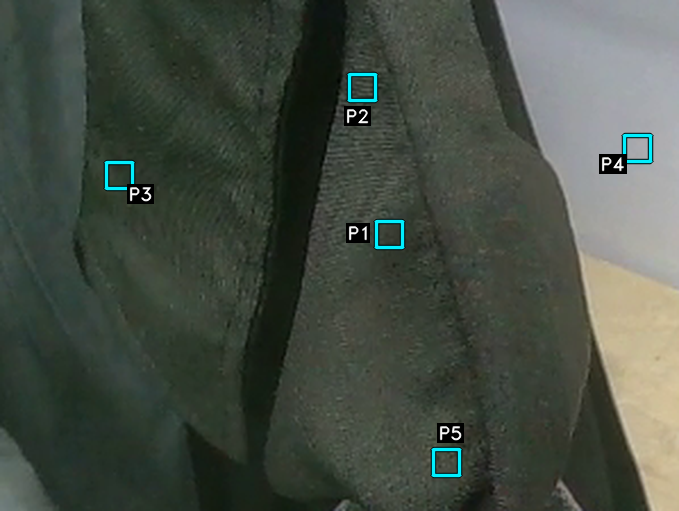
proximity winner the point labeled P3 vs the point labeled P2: The point labeled P2.
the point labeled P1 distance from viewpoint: 10.6 centimeters.
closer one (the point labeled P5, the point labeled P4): The point labeled P5.
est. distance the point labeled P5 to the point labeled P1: 2.7 centimeters.
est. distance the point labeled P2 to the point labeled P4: 50.7 centimeters.
